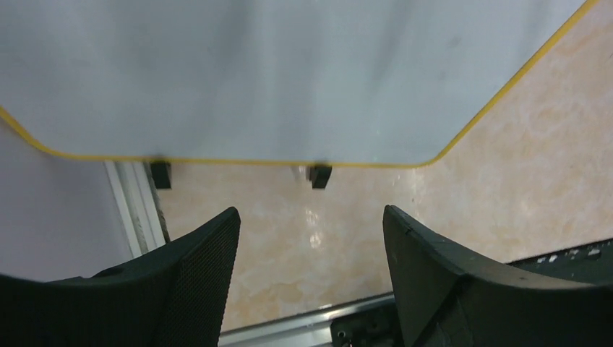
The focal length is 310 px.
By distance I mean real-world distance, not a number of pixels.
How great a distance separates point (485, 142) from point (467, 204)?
0.074 meters

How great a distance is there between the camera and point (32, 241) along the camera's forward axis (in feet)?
0.717

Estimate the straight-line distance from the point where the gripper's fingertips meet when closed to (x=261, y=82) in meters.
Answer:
0.096

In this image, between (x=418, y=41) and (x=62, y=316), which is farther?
(x=418, y=41)

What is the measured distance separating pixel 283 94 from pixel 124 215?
0.749ft

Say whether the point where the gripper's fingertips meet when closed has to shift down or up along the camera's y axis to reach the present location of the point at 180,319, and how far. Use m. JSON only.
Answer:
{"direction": "down", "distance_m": 0.019}

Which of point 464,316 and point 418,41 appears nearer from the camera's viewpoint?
point 464,316

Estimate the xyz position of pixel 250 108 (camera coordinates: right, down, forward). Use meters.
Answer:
(-0.042, -0.045, 0.215)

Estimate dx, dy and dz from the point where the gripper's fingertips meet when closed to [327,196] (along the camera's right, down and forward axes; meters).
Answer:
(0.016, 0.006, 0.183)

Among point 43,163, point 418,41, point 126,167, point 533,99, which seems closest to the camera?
point 418,41

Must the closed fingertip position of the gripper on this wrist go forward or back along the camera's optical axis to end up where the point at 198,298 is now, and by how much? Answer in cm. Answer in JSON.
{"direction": "back", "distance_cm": 5.6}

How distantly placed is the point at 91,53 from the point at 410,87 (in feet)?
0.629

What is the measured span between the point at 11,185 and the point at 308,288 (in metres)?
0.272

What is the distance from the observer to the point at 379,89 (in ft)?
0.683

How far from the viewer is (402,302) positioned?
11.7cm

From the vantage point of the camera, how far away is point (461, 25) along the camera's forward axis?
0.172 metres

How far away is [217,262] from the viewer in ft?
0.361

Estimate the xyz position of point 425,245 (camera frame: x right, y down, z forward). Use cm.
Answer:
(3.4, 2.2, 9.4)

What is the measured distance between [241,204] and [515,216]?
12.79 inches

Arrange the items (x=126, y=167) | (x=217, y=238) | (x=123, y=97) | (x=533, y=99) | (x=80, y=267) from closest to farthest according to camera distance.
(x=217, y=238) → (x=123, y=97) → (x=80, y=267) → (x=126, y=167) → (x=533, y=99)

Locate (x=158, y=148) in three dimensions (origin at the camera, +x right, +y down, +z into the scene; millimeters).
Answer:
(-122, -20, 248)

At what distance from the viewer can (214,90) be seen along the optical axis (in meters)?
0.200

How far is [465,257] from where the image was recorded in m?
0.086

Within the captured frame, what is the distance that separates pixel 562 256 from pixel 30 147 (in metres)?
0.571

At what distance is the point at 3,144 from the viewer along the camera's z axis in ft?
0.684

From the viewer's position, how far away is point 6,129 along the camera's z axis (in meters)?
0.213

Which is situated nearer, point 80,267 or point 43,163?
point 43,163
